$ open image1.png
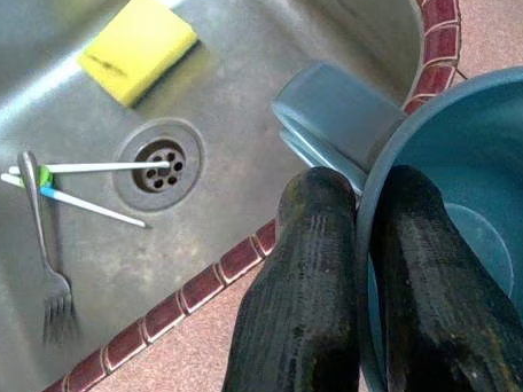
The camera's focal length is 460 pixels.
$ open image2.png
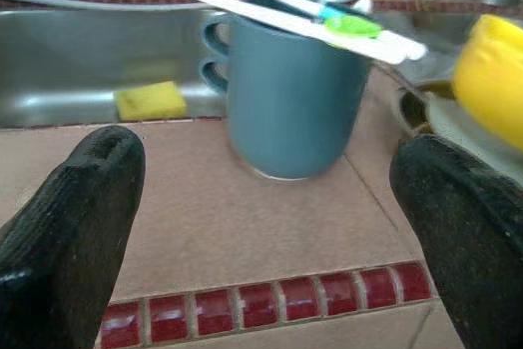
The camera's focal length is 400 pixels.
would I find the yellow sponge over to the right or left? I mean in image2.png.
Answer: left
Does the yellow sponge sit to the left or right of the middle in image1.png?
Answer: left
